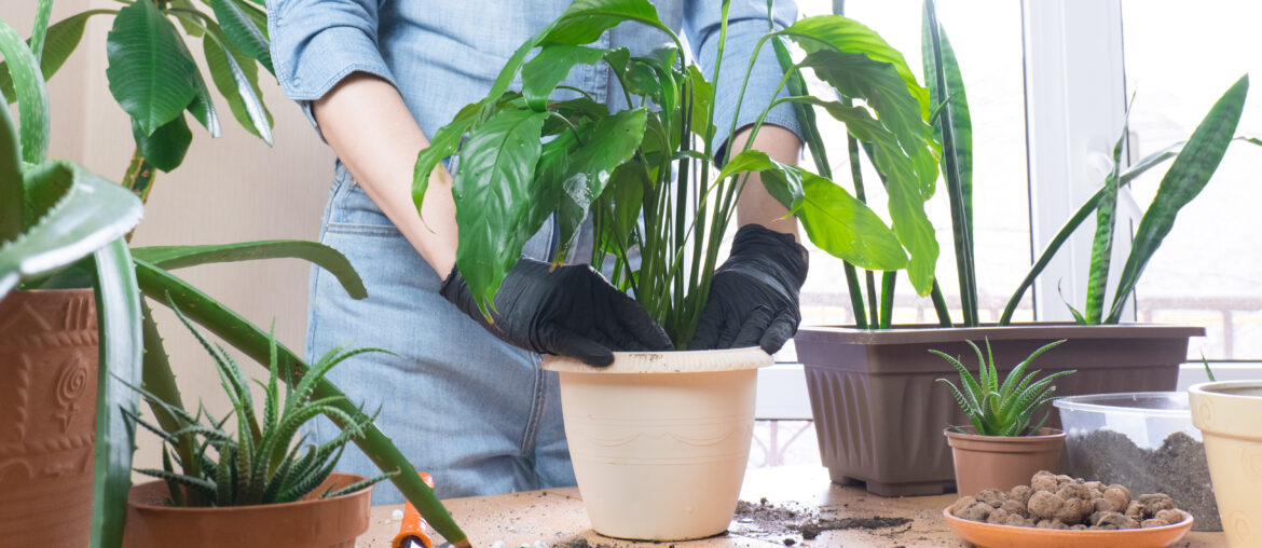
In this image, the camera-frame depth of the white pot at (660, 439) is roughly 834 millimetres.
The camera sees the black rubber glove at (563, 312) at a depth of 869 millimetres.
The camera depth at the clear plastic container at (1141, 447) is 919 millimetres.
